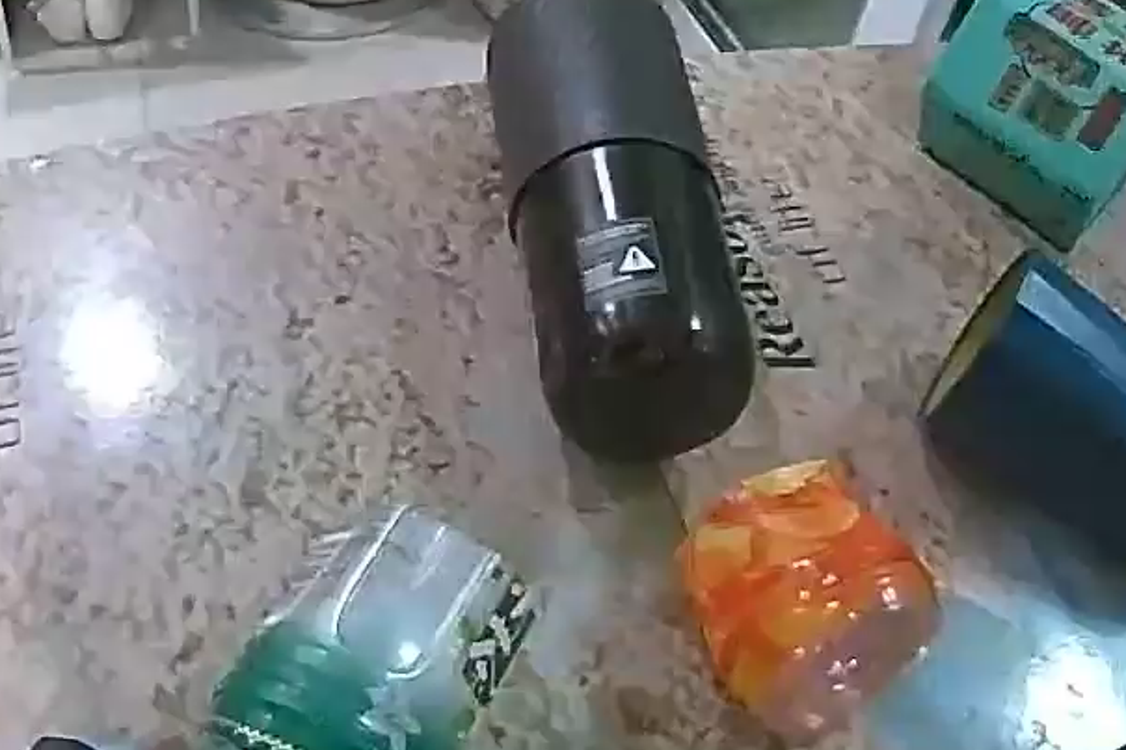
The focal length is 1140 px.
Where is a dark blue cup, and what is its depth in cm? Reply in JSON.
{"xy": [1093, 436], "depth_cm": 35.7}
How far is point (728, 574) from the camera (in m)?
0.313
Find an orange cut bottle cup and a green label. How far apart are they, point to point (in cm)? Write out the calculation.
Orange cut bottle cup: pixel (804, 594), depth ≈ 29.5 cm
Green label: pixel (367, 678), depth ≈ 25.9 cm
Offset in the image plane ≈ 10.9 cm
Depth offset = 29.5 - 25.9 = 3.6 cm
Straight-line distance = sqrt(offset in the image plane^2 + depth offset^2) = sqrt(10.9^2 + 3.6^2) = 11.5 cm
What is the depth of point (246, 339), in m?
0.386
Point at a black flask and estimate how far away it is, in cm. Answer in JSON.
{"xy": [618, 241], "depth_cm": 34.7}
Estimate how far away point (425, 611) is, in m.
0.274
